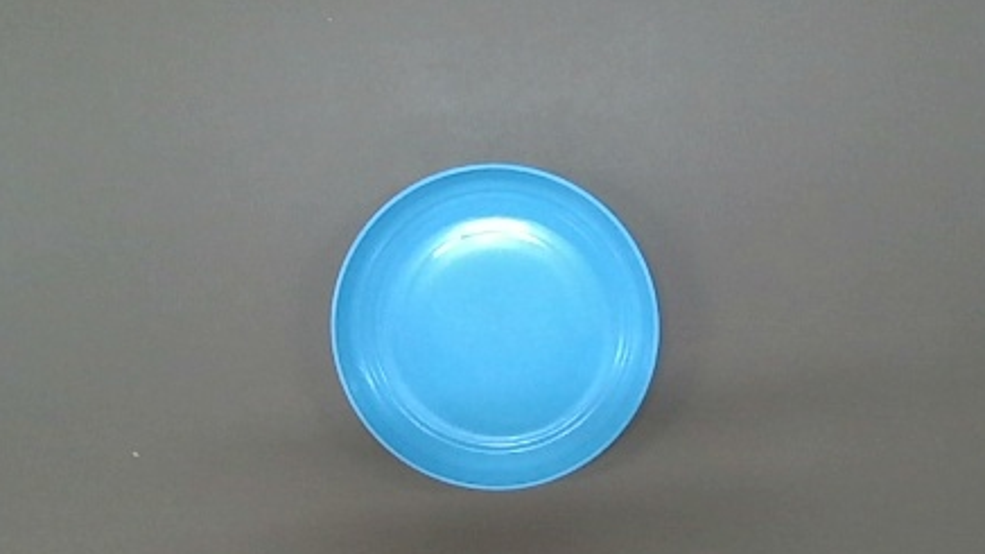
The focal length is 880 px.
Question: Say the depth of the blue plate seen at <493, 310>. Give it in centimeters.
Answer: Roughly 54.9 cm from the viewpoint.

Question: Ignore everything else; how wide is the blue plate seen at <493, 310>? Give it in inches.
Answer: 7.8 in or so.

